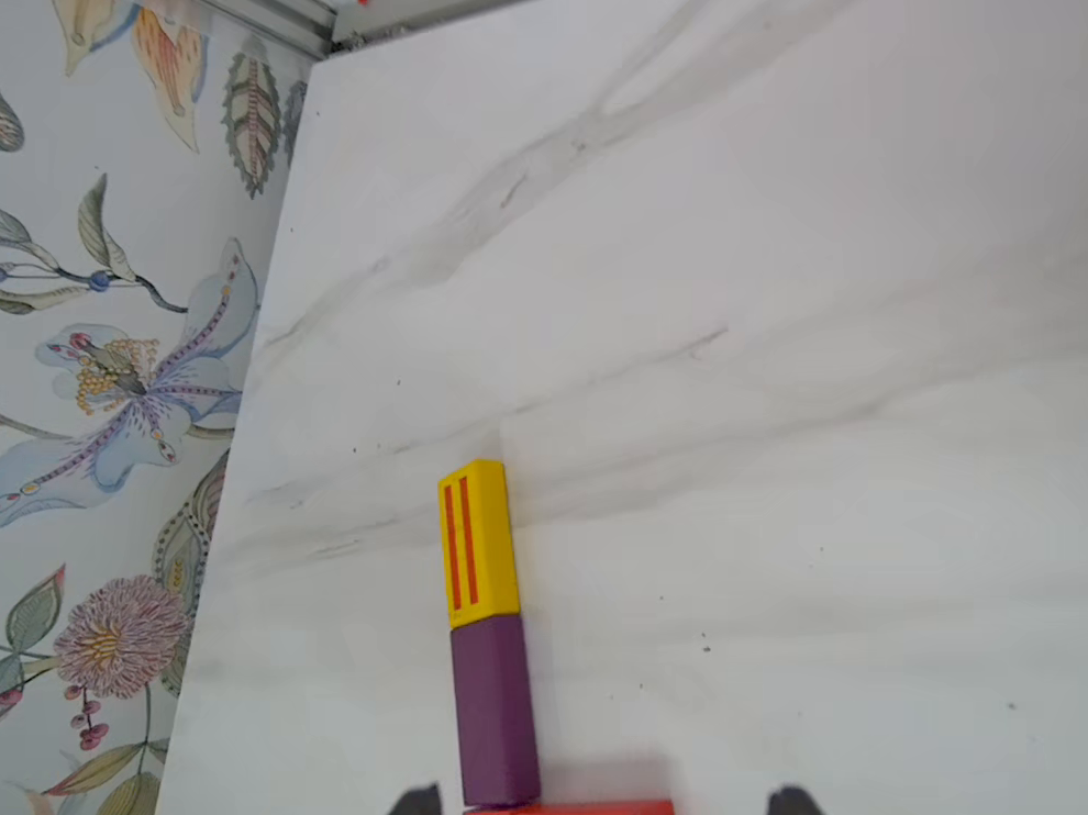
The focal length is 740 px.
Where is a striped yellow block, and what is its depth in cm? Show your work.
Pixel: (472, 493)
Endpoints: (469, 463), (485, 618)
Apparent span = √((485 - 469)² + (618 - 463)²) = 156 px
Actual span ≈ 5.7 cm
Depth = focal length × actual span / apparent span = 740 × 5.7 / 156 = 27.0 cm
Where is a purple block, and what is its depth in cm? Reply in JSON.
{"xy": [493, 704], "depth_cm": 26.7}
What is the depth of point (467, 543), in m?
0.290
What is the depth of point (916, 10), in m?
0.203
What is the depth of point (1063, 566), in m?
0.161
